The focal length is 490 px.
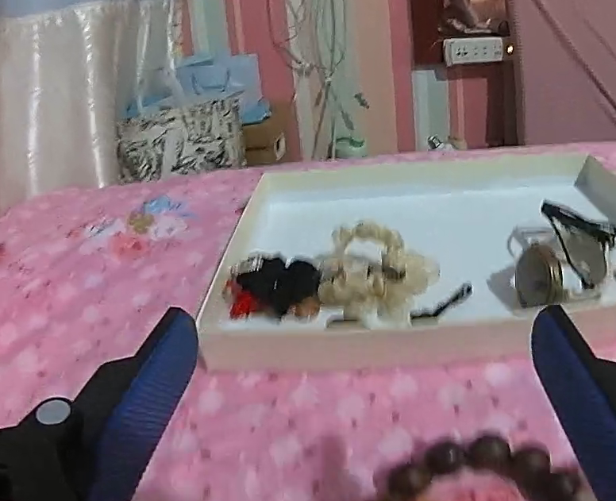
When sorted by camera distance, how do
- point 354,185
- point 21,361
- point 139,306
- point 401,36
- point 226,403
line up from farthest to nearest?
point 401,36 → point 354,185 → point 139,306 → point 21,361 → point 226,403

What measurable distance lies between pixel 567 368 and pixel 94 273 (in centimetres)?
37.8

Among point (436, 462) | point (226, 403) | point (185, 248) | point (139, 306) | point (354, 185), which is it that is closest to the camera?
point (436, 462)

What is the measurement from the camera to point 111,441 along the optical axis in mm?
78

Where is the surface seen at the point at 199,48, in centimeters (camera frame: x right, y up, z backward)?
(-27.8, 49.0, -111.9)

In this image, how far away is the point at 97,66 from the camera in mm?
611

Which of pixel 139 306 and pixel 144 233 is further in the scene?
pixel 144 233

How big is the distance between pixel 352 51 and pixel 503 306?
0.945m

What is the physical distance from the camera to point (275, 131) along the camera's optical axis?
986 millimetres

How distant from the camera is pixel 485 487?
18.8 cm

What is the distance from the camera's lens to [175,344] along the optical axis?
107mm

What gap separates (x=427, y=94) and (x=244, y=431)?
106.2cm

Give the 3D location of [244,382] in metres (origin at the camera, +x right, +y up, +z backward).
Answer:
(-0.037, -0.076, -0.273)

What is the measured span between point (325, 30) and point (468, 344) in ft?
3.293

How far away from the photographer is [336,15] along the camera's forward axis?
105.7 cm

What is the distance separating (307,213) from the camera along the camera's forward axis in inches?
17.87

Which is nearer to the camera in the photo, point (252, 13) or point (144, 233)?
point (144, 233)

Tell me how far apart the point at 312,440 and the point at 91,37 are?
60.5 cm

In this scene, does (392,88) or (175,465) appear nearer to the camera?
(175,465)

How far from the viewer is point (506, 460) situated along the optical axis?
18.9 cm

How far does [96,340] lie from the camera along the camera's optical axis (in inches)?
12.33

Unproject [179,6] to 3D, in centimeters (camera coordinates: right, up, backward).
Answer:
(-32.9, 58.2, -106.7)

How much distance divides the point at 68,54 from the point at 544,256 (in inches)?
24.74
